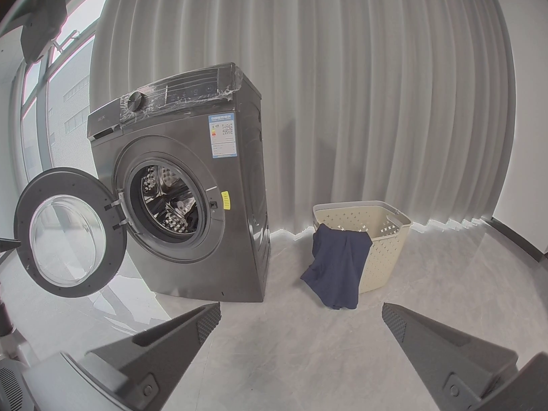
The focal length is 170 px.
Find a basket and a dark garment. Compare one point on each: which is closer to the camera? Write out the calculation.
Basket: at (384, 223), depth ~ 79.4 cm
Dark garment: at (340, 252), depth ~ 53.7 cm
Depths: 53.7 < 79.4
Closer to the camera: dark garment
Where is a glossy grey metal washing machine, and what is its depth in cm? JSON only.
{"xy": [176, 146], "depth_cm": 40.0}
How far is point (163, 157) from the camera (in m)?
0.41
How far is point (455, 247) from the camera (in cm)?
98.8
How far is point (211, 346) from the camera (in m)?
0.51
